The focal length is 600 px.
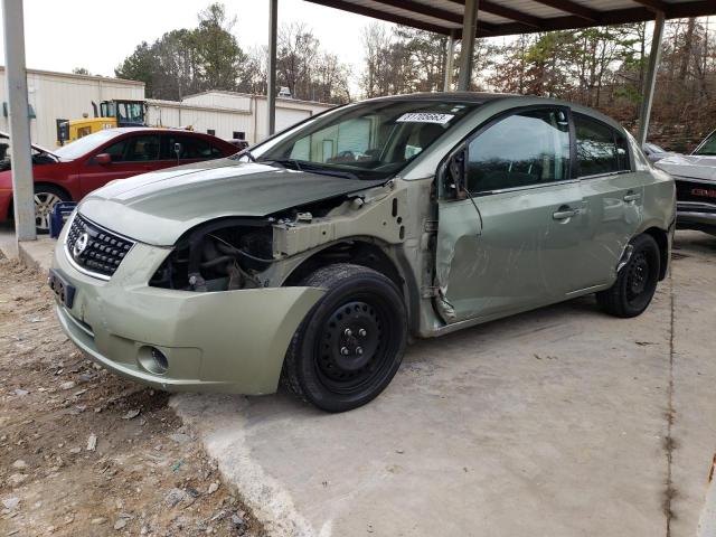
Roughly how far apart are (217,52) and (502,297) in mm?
53459

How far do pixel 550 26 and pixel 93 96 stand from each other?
21182 millimetres

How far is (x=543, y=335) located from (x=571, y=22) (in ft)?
25.0

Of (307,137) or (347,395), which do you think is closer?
(347,395)

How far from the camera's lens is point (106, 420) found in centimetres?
300

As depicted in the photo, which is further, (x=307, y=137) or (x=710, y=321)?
(x=710, y=321)

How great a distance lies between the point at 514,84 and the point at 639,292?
28.4m

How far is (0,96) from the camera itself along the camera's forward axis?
25328mm

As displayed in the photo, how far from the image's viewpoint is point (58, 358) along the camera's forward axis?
373 cm

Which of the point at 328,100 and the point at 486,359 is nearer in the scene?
the point at 486,359

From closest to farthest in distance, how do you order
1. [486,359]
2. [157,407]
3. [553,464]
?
[553,464]
[157,407]
[486,359]

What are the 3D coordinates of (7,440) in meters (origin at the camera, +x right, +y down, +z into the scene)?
(-1.65, 0.81, 2.81)

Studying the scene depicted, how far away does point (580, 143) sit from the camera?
4.04 metres

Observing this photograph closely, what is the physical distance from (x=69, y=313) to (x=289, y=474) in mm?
1322

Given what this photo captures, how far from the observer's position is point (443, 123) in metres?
3.45

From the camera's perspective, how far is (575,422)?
9.93 feet

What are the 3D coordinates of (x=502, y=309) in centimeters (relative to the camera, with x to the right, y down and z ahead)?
(89, 25, 366)

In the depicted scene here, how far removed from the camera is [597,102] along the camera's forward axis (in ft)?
91.1

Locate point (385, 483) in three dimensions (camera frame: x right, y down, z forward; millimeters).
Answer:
(112, 878, 2434)

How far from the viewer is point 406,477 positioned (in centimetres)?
248

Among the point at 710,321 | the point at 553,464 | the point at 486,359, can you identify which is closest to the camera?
the point at 553,464

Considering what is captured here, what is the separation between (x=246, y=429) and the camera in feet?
9.24

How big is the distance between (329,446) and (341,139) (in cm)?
203
